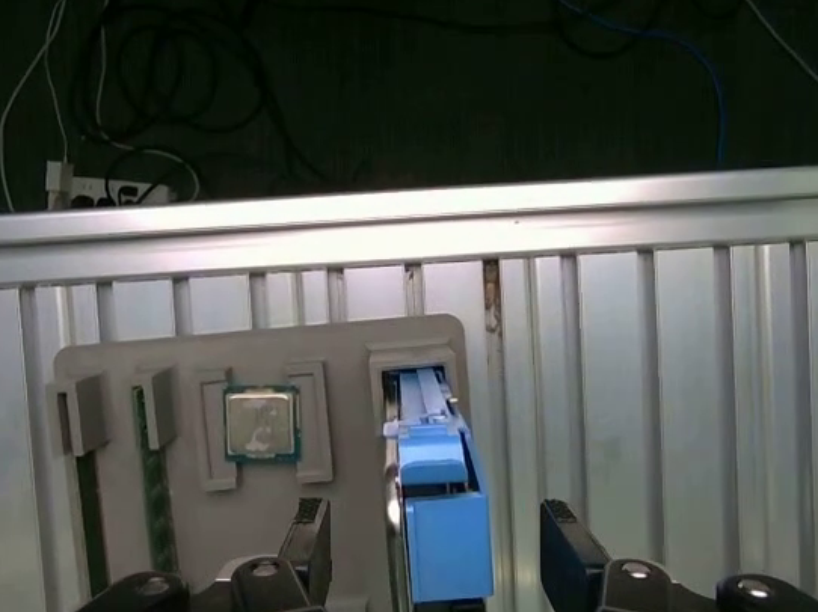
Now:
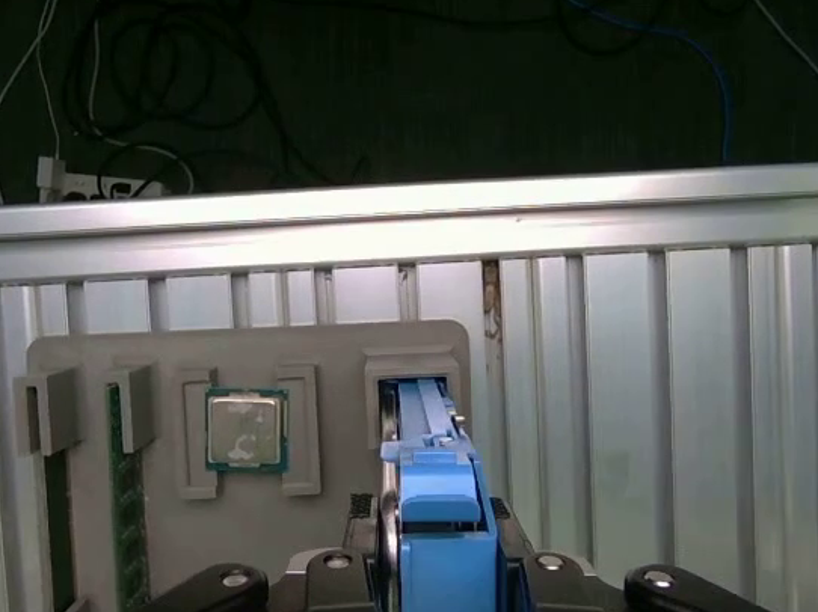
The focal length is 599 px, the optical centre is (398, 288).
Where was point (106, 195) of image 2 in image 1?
[114, 198]
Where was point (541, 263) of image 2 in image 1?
[537, 262]
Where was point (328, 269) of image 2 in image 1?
[339, 269]
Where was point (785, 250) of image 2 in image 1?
[765, 249]
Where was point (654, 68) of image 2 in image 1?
[650, 70]
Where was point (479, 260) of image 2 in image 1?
[479, 259]
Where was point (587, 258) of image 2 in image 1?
[581, 257]
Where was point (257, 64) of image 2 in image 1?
[260, 68]
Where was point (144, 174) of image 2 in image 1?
[150, 177]
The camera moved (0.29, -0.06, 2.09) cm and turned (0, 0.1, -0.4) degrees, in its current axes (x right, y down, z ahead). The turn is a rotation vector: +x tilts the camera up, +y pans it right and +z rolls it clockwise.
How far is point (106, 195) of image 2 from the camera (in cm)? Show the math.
In image 1: (114, 198)
Lens distortion: small
With the camera's turn undone = (114, 198) rotated by (0, -0.1, 0.4) degrees = (113, 196)
Parallax in x = 113 − 106 = 7 px, too small to triangulate
Depth by eye ≈ 109.9 cm
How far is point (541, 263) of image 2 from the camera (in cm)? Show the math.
In image 1: (537, 262)
Lens distortion: small
With the camera's turn undone = (537, 262) rotated by (0, -0.1, 0.4) degrees = (536, 263)
Parallax in x = 536 − 541 = -5 px, too small to triangulate
Depth by eye ≈ 28.7 cm
